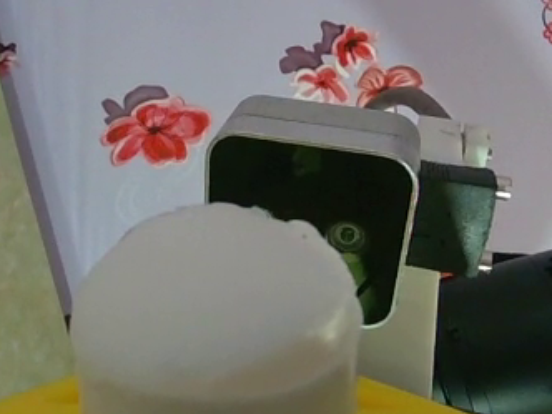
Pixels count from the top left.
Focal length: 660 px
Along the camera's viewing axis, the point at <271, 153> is 13.5 centimeters out.
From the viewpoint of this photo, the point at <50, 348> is 64.5 centimeters away.
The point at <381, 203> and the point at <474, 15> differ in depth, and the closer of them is the point at <381, 203>.
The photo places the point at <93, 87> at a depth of 67.9 centimeters.
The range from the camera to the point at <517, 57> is 64.5 centimeters.
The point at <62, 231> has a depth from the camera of 71.4 centimeters.
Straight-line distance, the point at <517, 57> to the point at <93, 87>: 43.0 centimeters.
